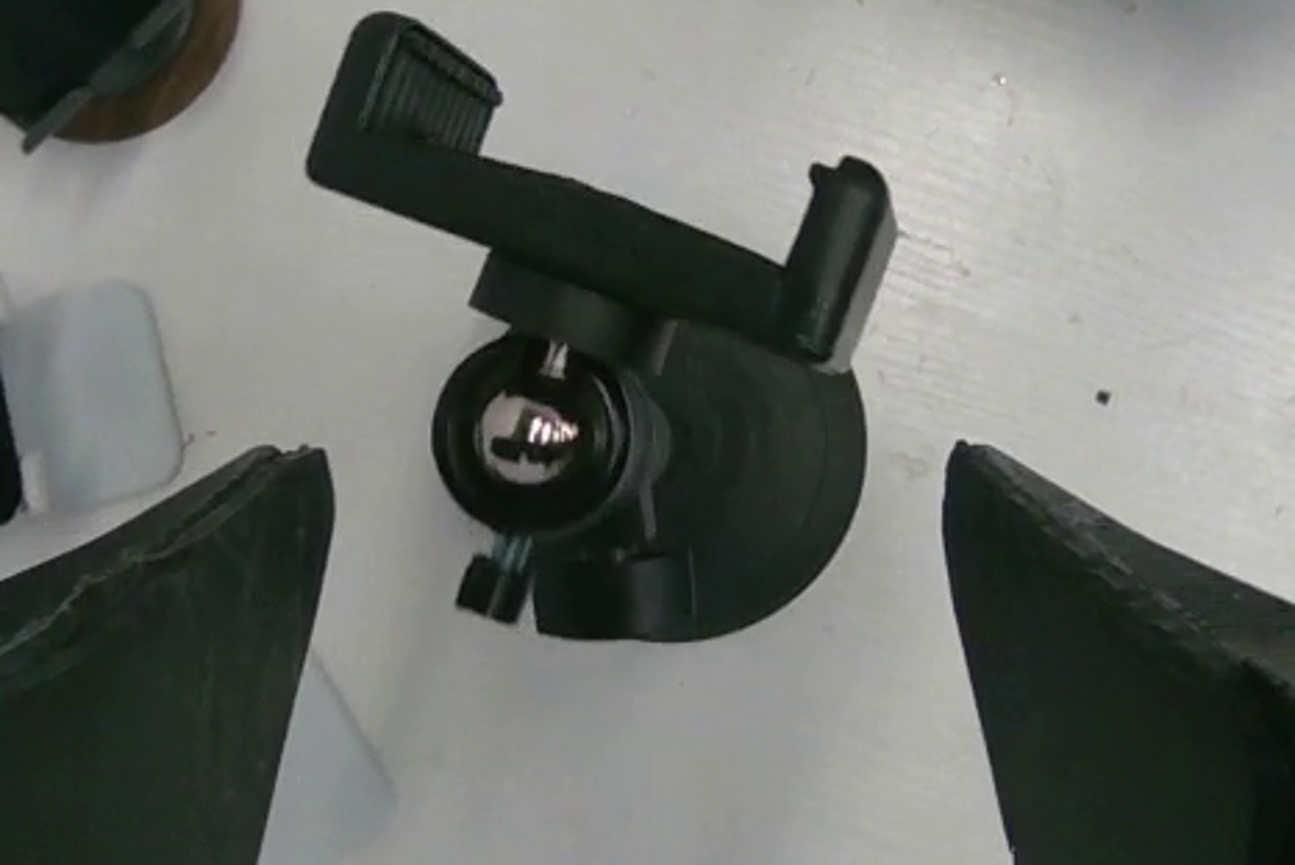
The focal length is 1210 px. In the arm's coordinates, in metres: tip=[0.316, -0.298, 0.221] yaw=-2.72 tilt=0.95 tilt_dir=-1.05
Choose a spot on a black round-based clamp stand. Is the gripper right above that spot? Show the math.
Black round-based clamp stand: at (698, 371)
Spot straight below the gripper: (644, 465)
Offset right in the picture ≈ -0.010 m (measured parallel to the ground, though from here the point appears right of the landing spot)
Offset up in the picture ≈ 0.017 m
Picture right, in the arm's axes = (cos(yaw), sin(yaw)) = (cos(-2.72), sin(-2.72)) = (-0.912, -0.409)
Picture up, in the arm's axes = (-sin(yaw), cos(yaw)) = (0.409, -0.912)
Move = offset right × picture right + offset up × picture up = -0.010 × (-0.912, -0.409) + 0.017 × (0.409, -0.912) = (0.016, -0.011) m
New position = tip + move = (0.316, -0.298) + (0.016, -0.011) = (0.332, -0.309) m
Length of the move = √(0.016² + (-0.011)²) = 0.019 m
Lined up (within 0.02 m)? 0.019 < 0.02, so yes
